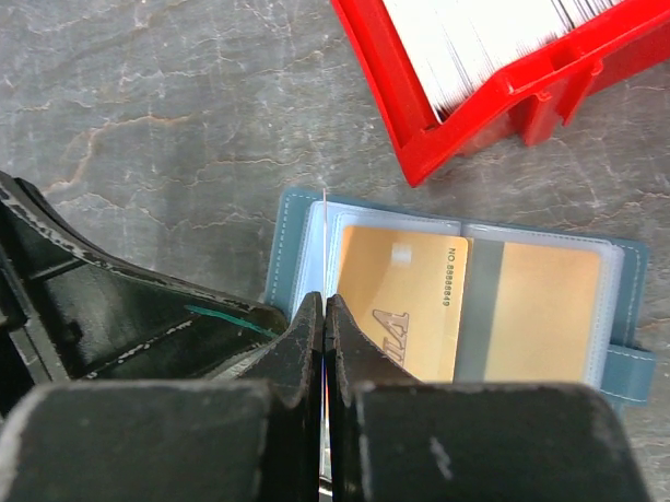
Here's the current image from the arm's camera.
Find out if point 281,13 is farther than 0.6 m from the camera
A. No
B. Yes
A. No
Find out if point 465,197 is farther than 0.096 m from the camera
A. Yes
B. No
A. Yes
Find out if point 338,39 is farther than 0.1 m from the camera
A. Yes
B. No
A. Yes
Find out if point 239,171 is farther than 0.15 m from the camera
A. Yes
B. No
A. Yes
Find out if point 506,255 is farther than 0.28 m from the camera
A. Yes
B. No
B. No
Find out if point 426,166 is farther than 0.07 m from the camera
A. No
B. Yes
B. Yes
